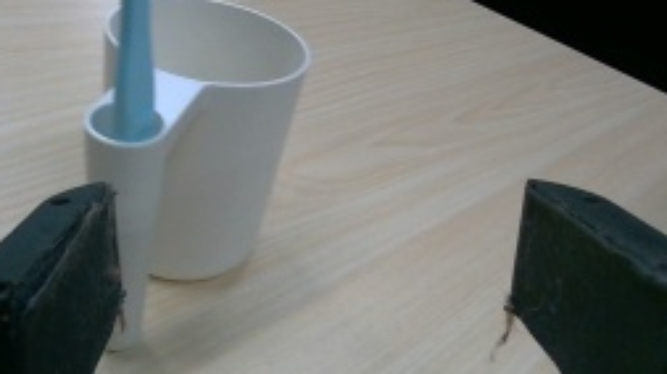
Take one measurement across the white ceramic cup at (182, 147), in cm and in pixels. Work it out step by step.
True size: about 13.9 cm
Endpoints: (135, 337), (219, 0)
Size in pixels = sqrt((219 - 135)^2 + (337 - 0)^2) = 347 px
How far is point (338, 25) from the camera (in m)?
0.52
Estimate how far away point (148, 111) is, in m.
0.15
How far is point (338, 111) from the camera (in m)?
0.39
